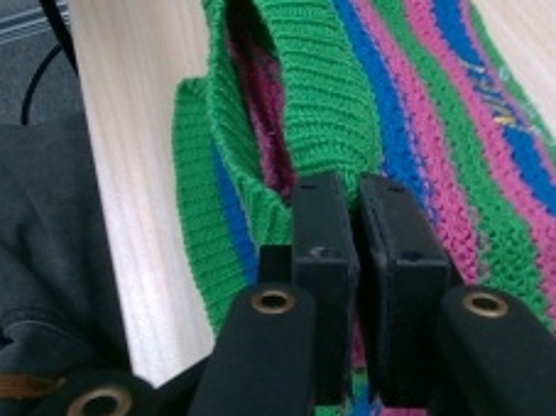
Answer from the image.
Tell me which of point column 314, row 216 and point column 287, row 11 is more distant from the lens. point column 287, row 11
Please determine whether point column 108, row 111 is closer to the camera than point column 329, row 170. Nope
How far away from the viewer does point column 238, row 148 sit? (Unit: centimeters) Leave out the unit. 12.7
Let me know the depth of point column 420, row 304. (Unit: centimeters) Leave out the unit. 7.5
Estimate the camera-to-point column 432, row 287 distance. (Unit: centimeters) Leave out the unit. 7.5
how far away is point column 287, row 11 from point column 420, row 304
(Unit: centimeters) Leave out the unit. 8.1
